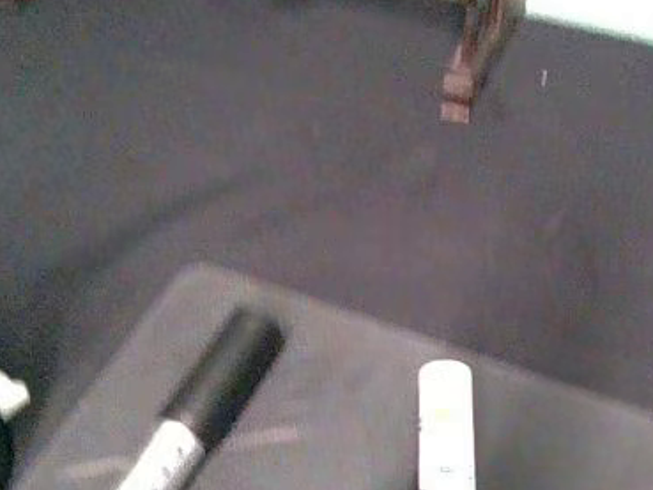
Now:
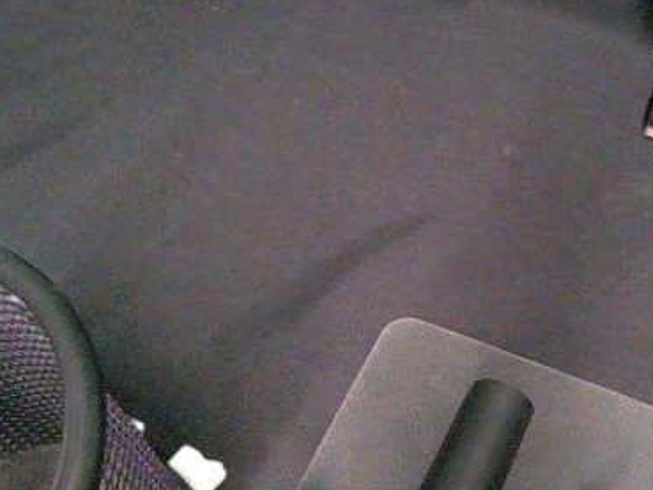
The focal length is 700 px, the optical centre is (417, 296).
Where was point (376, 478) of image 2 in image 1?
[153, 386]
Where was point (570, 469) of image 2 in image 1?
[320, 376]
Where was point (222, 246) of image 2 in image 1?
[54, 210]
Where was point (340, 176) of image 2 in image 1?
[167, 151]
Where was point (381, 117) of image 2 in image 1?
[212, 104]
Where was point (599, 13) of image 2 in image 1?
[420, 14]
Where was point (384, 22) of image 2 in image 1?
[229, 25]
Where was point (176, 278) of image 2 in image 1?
[10, 236]
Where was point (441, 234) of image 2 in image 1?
[246, 196]
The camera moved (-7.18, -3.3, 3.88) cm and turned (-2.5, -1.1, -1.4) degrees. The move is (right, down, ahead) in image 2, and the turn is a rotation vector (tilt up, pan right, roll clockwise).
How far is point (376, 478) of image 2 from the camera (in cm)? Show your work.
In image 1: (153, 386)
Lens distortion: small
Corrected for the turn = (153, 386) rotated by (2.5, 1.1, 1.4) degrees = (168, 348)
Parallax in x = 168 − 376 = -208 px
Pixels from centre = 168 − 417 = -249 px
Depth = (focal length × move right − pixels from centre × move ahead) ÷ parallax = (700 × (-7.18) − (-249) × 3.88) ÷ (-208) = (-5026 − (-966.12)) ÷ (-208) = -4059.88 ÷ (-208) = 19.5 cm
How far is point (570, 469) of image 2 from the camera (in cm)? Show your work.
In image 1: (320, 376)
Lens distortion: small
Corrected for the turn = (320, 376) rotated by (2.5, 1.1, 1.4) degrees = (332, 343)
Parallax in x = 332 − 570 = -238 px
Pixels from centre = 332 − 417 = -85 px
Depth = (focal length × move right − pixels from centre × move ahead) ÷ parallax = (700 × (-7.18) − (-85) × 3.88) ÷ (-238) = (-5026 − (-329.8)) ÷ (-238) = -4696.2 ÷ (-238) = 19.7 cm
